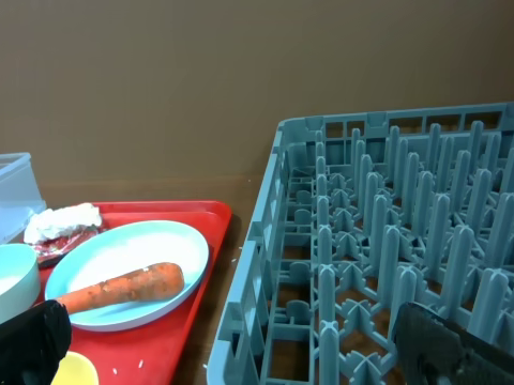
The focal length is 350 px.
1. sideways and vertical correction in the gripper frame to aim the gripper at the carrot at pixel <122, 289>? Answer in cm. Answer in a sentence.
The gripper should go 10.5 cm to the left and 15.4 cm down.
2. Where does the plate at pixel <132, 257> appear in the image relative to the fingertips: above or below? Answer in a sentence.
In the image, the plate at pixel <132, 257> is above the fingertips.
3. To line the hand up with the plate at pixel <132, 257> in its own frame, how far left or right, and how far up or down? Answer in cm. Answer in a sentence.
The gripper should go 12.6 cm to the left and 18.6 cm down.
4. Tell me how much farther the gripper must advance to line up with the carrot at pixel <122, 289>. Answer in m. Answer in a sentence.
The forward distance from the fingertips along the approach axis to the carrot at pixel <122, 289> is 0.194 m.
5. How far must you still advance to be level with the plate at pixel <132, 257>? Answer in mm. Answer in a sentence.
The axial distance from the jaws to the plate at pixel <132, 257> is 292 mm.
